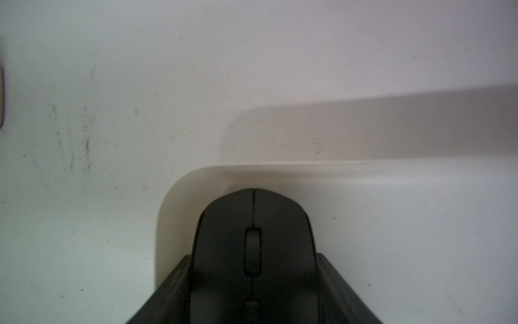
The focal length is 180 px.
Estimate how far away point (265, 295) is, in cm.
7.1
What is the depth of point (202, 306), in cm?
7.2
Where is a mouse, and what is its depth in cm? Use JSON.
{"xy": [254, 282], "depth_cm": 7.3}
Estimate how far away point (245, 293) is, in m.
0.07
